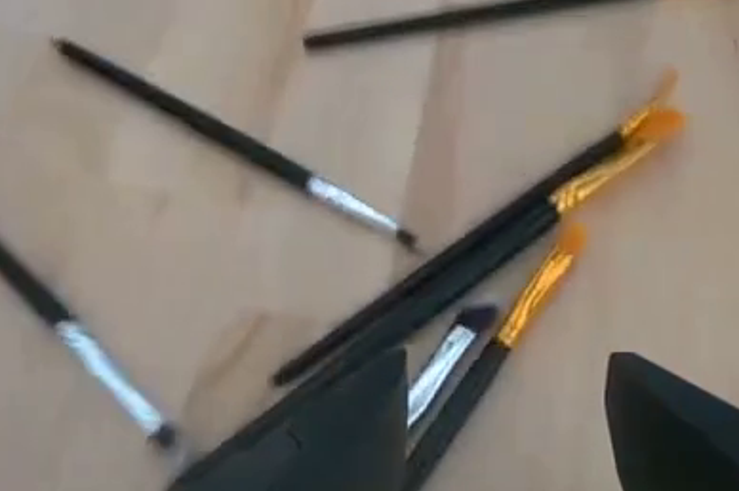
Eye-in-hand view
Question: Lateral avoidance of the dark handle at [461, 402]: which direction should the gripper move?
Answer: right

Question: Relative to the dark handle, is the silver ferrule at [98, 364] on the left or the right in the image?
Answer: left

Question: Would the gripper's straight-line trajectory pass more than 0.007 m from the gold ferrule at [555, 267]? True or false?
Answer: true

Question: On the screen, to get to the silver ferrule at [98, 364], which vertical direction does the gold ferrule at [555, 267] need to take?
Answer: down

